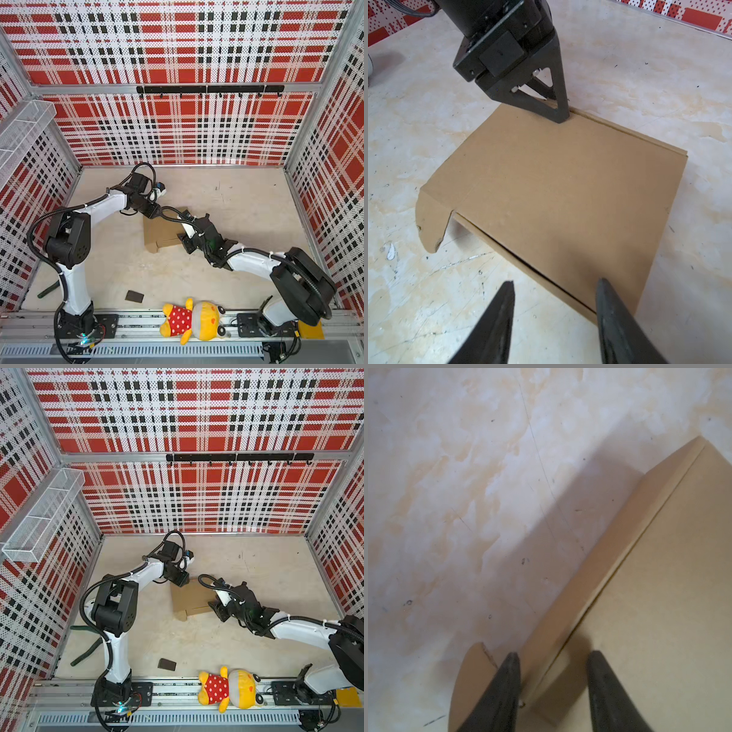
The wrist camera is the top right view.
(1) whats the distance to the paper box at pixel (x=559, y=188) from the gripper fingers
Give it in m.
Solution: ~0.092 meters
